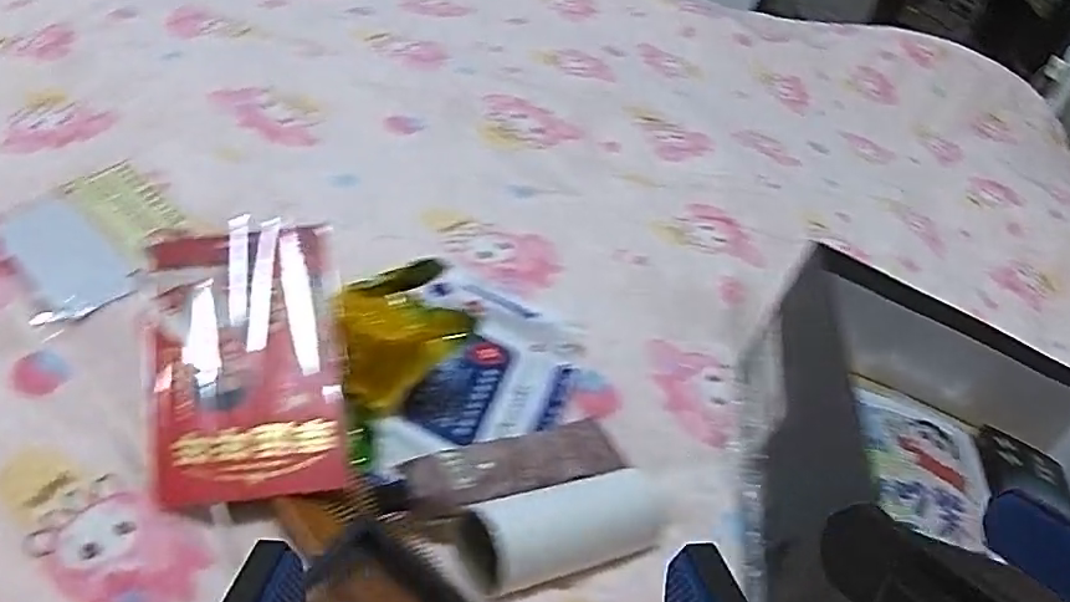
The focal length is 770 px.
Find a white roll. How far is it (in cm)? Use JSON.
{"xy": [562, 532], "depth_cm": 33.7}
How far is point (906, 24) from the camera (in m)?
1.79
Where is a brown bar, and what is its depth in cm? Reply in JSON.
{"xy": [508, 460], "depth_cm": 37.0}
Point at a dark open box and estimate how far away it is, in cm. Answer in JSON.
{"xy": [808, 469], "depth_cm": 36.4}
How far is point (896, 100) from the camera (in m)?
1.02
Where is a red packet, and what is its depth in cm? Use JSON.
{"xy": [247, 383], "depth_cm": 34.1}
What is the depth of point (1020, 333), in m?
0.66
